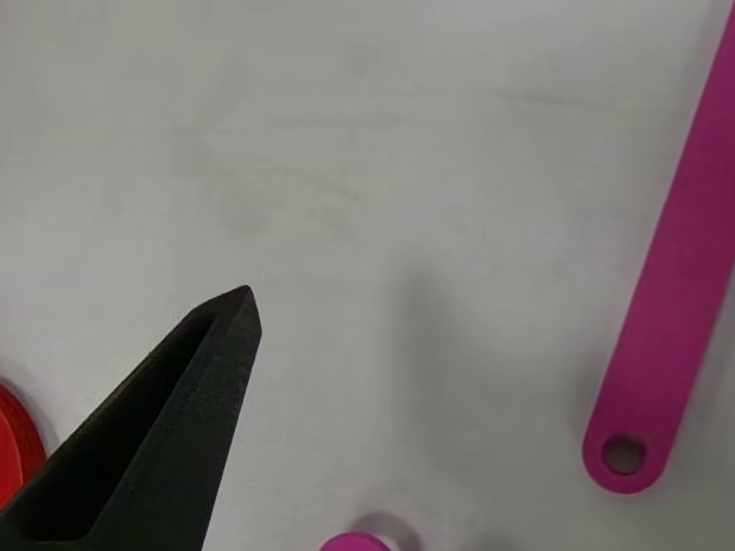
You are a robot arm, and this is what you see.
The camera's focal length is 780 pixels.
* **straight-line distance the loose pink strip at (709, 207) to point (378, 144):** 8 centimeters.
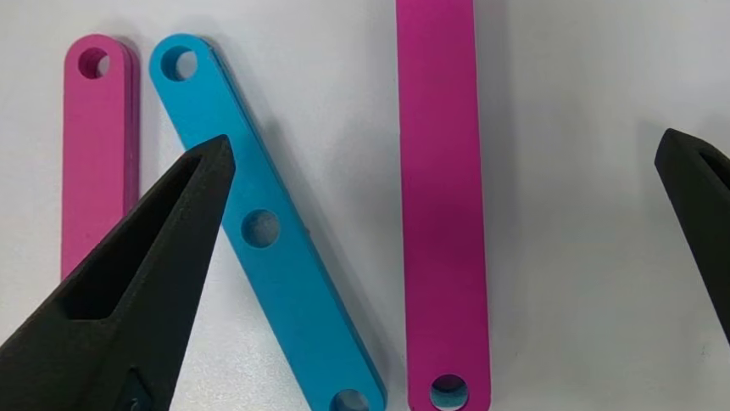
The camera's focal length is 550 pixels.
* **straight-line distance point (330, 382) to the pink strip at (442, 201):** 5 centimeters.
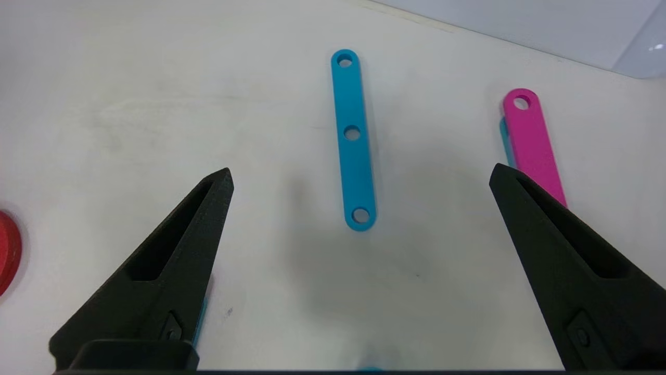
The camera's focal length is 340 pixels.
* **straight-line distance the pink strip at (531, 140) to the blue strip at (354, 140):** 10 centimeters.
